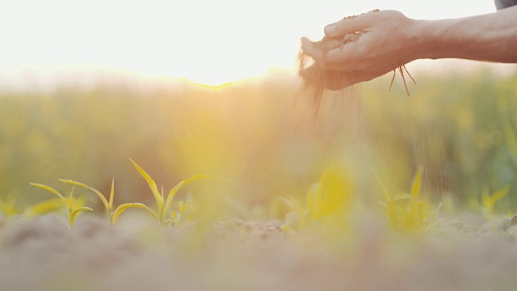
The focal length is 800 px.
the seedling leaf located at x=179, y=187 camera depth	110.3 centimeters
